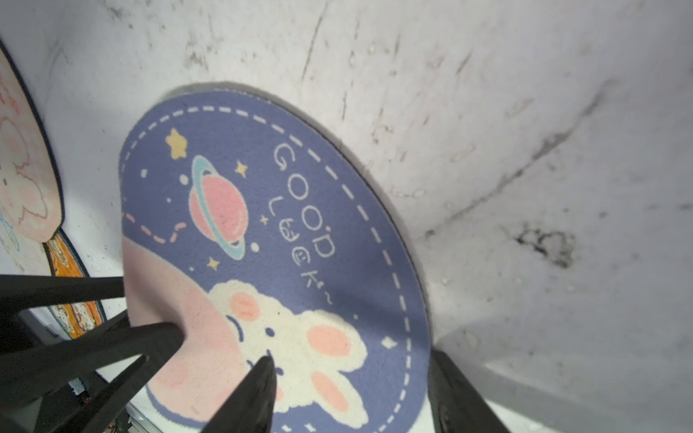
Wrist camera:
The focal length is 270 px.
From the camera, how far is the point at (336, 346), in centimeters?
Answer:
11.4 centimeters.
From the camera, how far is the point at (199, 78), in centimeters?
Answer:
10.3 centimeters.
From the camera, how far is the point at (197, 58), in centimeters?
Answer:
10.1 centimeters.
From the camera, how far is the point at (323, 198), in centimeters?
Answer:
9.4 centimeters.
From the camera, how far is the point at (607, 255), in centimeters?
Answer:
6.4 centimeters.
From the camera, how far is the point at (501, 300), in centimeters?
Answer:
7.9 centimeters.
